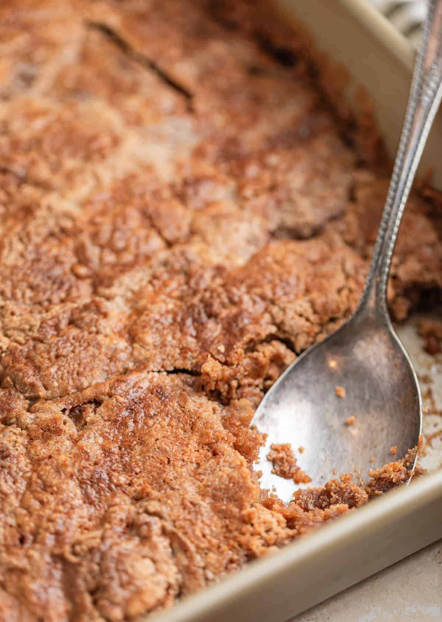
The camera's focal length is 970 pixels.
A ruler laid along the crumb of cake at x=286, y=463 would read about 1.3 centimetres.
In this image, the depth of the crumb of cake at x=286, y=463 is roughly 25.9 centimetres.
